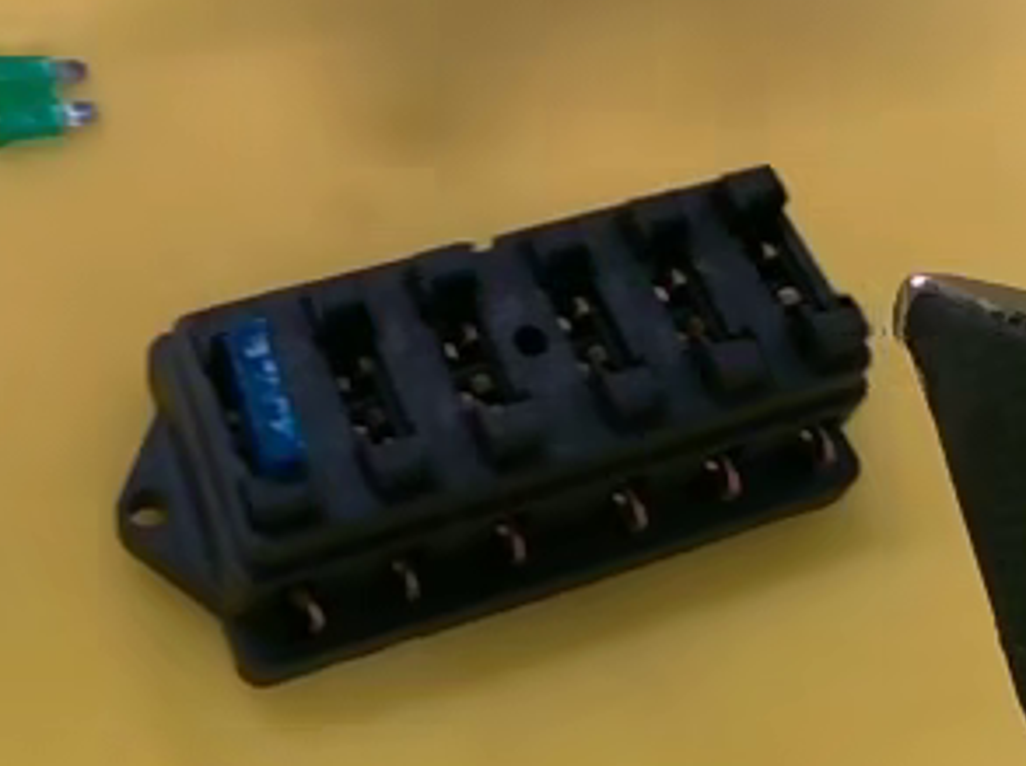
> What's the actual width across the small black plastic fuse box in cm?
5
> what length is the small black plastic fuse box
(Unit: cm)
11
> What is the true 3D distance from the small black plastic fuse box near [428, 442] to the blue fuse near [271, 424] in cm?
2
